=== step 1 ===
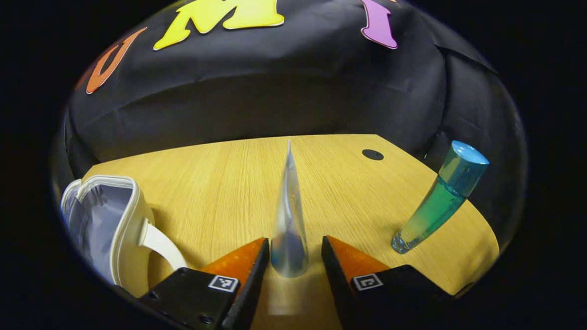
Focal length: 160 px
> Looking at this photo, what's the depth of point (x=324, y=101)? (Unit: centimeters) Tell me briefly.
36.6 cm from the camera.
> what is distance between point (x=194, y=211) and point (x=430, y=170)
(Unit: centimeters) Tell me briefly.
It comes to 46.1 cm.
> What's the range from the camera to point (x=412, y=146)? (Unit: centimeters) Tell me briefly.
Point (x=412, y=146) sits about 50.0 cm away.
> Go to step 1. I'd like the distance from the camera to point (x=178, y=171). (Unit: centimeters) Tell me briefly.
I'd say 24.8 cm.
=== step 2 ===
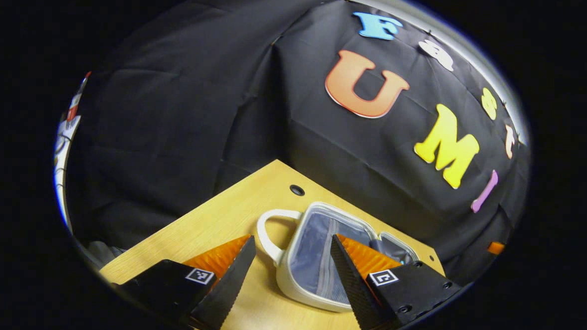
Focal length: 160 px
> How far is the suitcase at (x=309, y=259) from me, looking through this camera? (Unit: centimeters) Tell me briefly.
Looks like 20.2 cm.
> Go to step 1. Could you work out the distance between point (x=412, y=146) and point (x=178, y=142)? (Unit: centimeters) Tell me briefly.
About 78.7 cm.
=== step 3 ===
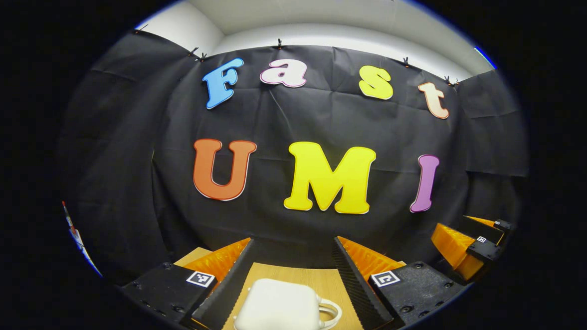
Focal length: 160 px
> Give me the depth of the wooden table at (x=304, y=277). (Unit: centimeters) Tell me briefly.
The depth is 50.3 cm.
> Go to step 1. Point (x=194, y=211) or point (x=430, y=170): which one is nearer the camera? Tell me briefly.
Point (x=194, y=211), I think.
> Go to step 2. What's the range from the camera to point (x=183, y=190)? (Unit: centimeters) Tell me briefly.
I'd say 57.8 cm.
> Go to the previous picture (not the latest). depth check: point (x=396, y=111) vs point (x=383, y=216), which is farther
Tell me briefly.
Point (x=383, y=216) is the farther one.
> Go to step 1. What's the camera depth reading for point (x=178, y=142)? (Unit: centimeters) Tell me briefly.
Roughly 33.7 cm from the viewpoint.
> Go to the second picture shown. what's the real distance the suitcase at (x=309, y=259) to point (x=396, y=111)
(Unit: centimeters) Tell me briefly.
Roughly 59.1 cm.
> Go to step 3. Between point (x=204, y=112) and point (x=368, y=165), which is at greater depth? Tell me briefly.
Point (x=204, y=112), I'd say.
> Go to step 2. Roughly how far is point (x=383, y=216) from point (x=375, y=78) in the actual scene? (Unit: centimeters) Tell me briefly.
Looks like 64.0 cm.
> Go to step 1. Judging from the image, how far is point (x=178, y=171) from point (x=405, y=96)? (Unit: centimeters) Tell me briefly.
The distance is about 65.8 cm.
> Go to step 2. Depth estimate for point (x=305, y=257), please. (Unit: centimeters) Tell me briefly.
Its depth is about 20.2 cm.
